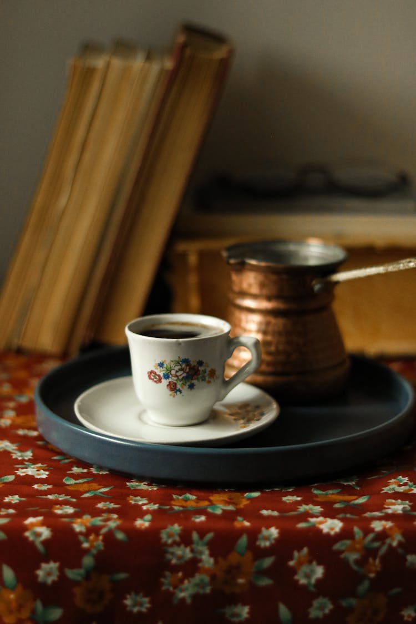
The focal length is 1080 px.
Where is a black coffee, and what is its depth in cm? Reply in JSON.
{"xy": [179, 330], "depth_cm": 61.7}
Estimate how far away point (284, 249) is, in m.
0.691
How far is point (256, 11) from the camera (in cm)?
86.4
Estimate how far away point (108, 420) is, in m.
0.594
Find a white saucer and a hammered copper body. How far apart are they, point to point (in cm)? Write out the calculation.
White saucer: pixel (137, 425), depth ≈ 59.1 cm
Hammered copper body: pixel (287, 317), depth ≈ 63.8 cm
Offset in the image plane ≈ 10.4 cm
Depth offset = 63.8 - 59.1 = 4.7 cm
Distance = sqrt(offset in the image plane^2 + depth offset^2) = sqrt(10.4^2 + 4.7^2) = 11.4 cm
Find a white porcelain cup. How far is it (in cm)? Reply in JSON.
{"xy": [184, 365], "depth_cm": 58.0}
